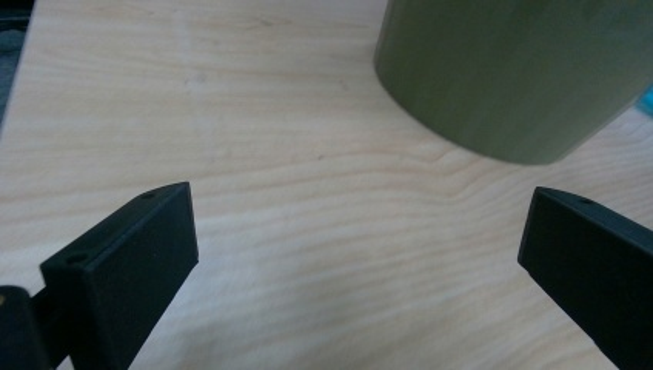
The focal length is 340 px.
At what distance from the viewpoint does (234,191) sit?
0.489 ft

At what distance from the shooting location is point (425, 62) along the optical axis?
194 millimetres

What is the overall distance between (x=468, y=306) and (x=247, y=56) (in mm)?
194

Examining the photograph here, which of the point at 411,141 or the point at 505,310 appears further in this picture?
the point at 411,141

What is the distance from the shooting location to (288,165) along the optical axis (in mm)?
166

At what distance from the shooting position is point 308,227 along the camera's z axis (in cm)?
14.6

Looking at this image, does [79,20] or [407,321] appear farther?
[79,20]

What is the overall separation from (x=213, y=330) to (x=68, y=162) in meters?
0.095

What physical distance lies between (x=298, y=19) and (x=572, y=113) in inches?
8.13

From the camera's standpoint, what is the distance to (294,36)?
0.829ft

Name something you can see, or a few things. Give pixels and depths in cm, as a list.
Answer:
- bucket (516, 70): 16.9 cm

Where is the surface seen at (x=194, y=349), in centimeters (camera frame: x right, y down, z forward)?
(-4.2, 5.3, 10.7)

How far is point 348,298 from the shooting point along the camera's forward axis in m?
0.129

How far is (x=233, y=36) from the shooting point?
0.764 ft

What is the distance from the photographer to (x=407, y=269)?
5.66 inches

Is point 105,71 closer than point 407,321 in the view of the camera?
No

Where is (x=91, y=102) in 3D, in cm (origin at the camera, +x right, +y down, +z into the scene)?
(-11.6, -4.1, 16.3)

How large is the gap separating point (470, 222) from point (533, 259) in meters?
0.086
